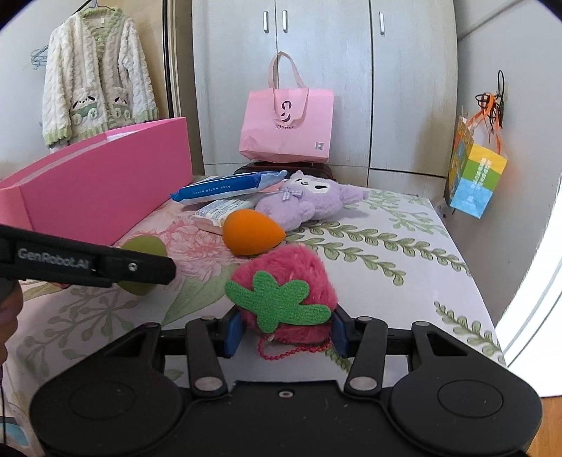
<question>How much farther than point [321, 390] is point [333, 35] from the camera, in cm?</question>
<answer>Roughly 65.4 centimetres.</answer>
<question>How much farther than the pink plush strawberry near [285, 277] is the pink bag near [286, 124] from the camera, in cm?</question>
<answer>Roughly 69.2 centimetres.</answer>
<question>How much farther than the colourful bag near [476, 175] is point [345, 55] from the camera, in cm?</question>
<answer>Roughly 23.5 centimetres.</answer>
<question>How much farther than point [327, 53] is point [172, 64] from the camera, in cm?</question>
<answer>Roughly 17.3 centimetres.</answer>
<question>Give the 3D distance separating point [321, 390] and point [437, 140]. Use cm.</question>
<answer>Roughly 108.6 centimetres.</answer>
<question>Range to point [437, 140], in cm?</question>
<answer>Roughly 84.5 centimetres.</answer>
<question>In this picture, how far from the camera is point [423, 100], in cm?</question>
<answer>Roughly 77.4 centimetres.</answer>
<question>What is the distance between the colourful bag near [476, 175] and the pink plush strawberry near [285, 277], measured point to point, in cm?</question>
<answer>Roughly 64.2 centimetres.</answer>
